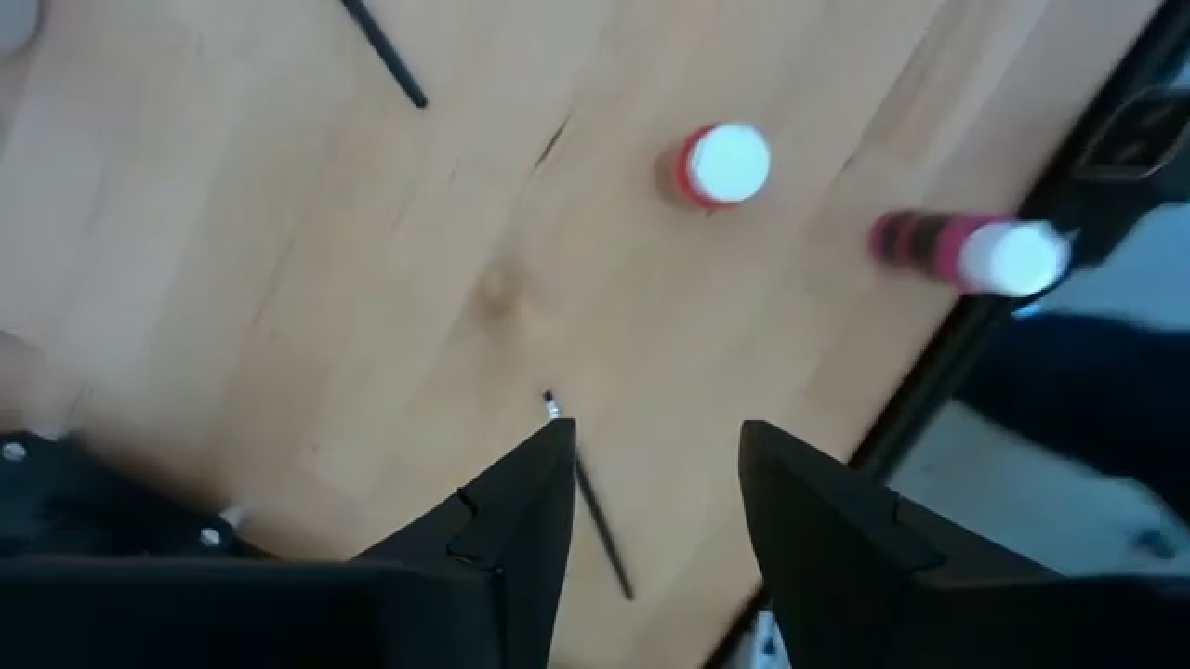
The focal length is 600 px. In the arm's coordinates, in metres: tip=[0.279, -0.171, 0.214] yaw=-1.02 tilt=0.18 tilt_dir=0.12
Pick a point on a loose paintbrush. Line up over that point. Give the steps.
Loose paintbrush: at (612, 552)
Spot straight below the gripper: (589, 300)
Gap right in the picture ≈ 0.013 m
Gap up in the picture ≈ -0.151 m
Picture right, in the arm's axes = (cos(yaw), sin(yaw)) = (cos(-1.02), sin(-1.02)) = (0.523, -0.852)
Picture up, in the arm's axes = (-sin(yaw), cos(yaw)) = (0.852, 0.523)
Move = gap right × picture right + gap up × picture up = 0.013 × (0.523, -0.852) + (-0.151) × (0.852, 0.523) = (-0.122, -0.090) m
Goal = tip + move = (0.279, -0.171) + (-0.122, -0.090) = (0.157, -0.261) m
Distance to move = √((-0.122)² + (-0.090)²) = 0.152 m
Lined up to begin with (within 0.02 m)? 0.152 ≥ 0.02, so no
